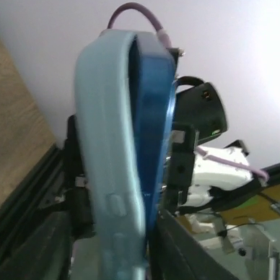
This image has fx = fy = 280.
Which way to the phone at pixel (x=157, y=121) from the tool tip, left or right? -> Right for the phone at pixel (x=157, y=121).
